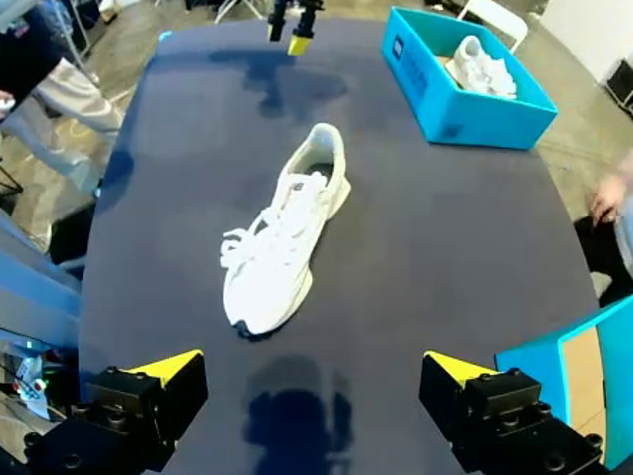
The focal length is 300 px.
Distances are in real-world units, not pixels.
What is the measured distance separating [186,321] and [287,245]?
18.1cm

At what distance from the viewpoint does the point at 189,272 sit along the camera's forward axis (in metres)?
0.412

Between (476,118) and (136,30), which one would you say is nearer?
(476,118)

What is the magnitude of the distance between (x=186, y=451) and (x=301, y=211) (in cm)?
36.3

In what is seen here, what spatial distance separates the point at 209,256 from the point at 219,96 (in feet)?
1.214

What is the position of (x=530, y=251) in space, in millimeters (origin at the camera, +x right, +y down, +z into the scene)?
(402, 22, 463)

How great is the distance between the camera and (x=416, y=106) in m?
0.573

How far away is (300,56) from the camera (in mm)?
657

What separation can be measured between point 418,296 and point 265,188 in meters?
0.292

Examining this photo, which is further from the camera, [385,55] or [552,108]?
[385,55]

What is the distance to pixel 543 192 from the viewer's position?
1.739 ft

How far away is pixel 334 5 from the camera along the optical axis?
8.145ft

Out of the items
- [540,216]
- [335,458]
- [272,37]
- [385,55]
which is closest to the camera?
[335,458]

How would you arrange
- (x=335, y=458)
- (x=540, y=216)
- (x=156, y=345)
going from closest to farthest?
1. (x=335, y=458)
2. (x=156, y=345)
3. (x=540, y=216)

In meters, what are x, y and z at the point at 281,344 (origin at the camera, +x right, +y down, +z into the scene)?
(-0.046, 0.141, 0.379)

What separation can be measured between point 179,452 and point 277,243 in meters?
0.321

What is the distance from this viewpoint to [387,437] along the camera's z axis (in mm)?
330

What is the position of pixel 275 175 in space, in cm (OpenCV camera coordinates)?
(-6.8, -10.4, 49.2)

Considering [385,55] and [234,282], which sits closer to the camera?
[234,282]

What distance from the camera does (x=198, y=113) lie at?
551 mm

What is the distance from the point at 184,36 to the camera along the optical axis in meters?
0.712

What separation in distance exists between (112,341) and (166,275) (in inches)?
5.41

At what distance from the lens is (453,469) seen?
0.997 ft
